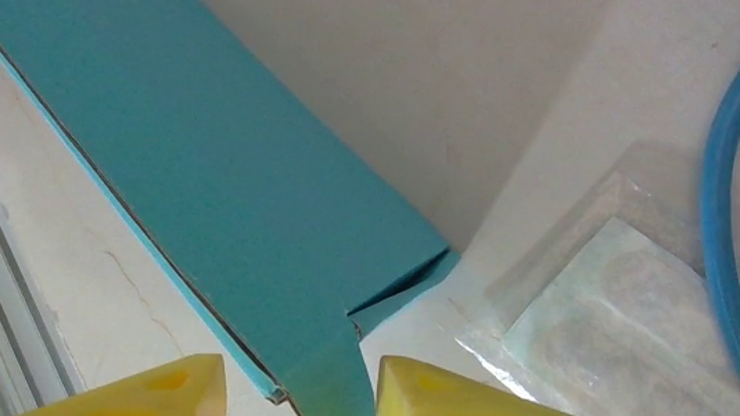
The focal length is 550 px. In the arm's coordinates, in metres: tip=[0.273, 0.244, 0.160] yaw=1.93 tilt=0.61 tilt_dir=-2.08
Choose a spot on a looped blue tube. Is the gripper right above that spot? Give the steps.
Looped blue tube: pixel (719, 157)
Going straight down, the gripper lands at: (360, 333)
Gap right in the picture ≈ 0.091 m
Gap up in the picture ≈ 0.043 m
Picture right, in the arm's axes = (cos(yaw), sin(yaw)) = (cos(1.93), sin(1.93)) = (-0.352, 0.936)
Picture up, in the arm's axes = (-sin(yaw), cos(yaw)) = (-0.936, -0.352)
Move = gap right × picture right + gap up × picture up = 0.091 × (-0.352, 0.936) + 0.043 × (-0.936, -0.352) = (-0.072, 0.070) m
Target = tip + move = (0.273, 0.244) + (-0.072, 0.070) = (0.201, 0.314) m
Length of the move = √((-0.072)² + 0.070²) = 0.100 m
Lined up (within 0.02 m)? 0.100 ≥ 0.02, so no
